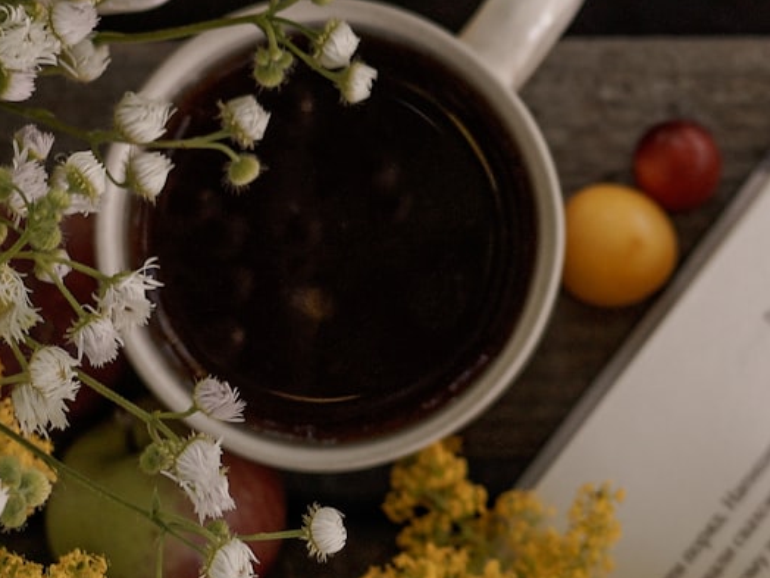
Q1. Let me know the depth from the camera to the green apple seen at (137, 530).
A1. about 412 mm

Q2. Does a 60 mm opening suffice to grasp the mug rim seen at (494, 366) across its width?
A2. nope

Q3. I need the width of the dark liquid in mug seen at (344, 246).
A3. about 77 mm

